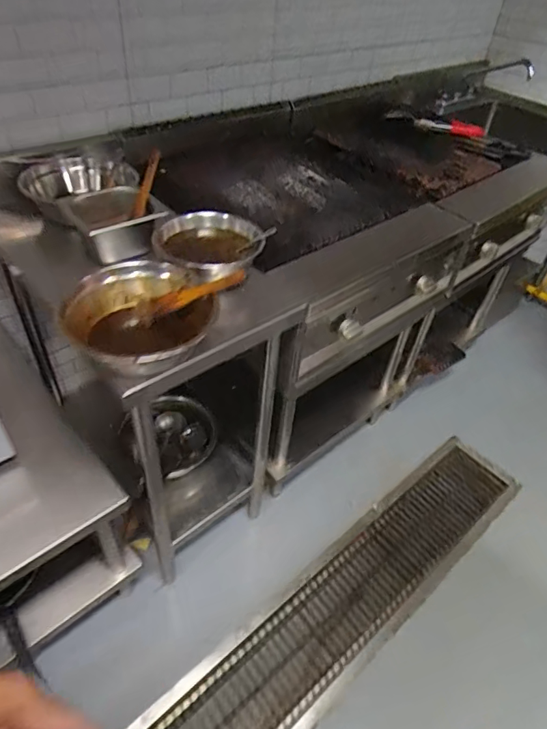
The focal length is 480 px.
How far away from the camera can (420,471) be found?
5.524 feet

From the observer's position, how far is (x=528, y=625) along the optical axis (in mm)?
1268

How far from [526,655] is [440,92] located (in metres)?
2.050

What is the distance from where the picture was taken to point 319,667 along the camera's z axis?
1259 mm

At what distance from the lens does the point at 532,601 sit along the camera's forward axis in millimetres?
1321

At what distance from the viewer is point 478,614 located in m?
1.302

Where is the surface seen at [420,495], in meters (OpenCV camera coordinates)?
(0.485, 0.429, 1.583)

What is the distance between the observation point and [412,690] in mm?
1171

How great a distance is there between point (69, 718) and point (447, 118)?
241.1 centimetres

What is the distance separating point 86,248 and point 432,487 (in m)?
1.282

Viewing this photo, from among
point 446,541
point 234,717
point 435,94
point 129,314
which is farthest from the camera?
point 435,94

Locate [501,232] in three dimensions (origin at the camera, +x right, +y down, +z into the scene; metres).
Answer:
(0.688, -0.400, 1.455)

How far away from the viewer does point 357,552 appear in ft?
4.773

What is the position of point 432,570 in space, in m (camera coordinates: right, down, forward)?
(0.458, 0.596, 1.392)

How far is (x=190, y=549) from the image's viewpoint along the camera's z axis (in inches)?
57.52

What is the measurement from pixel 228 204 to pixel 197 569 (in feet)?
3.516

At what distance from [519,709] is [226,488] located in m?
0.878

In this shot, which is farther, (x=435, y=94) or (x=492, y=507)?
(x=435, y=94)

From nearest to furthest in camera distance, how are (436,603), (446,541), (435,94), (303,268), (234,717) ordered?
(303,268), (234,717), (436,603), (446,541), (435,94)

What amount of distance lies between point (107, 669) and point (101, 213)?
1242 mm

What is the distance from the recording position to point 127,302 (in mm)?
890

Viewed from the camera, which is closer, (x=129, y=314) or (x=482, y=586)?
(x=129, y=314)

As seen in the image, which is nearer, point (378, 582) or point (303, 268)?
point (303, 268)
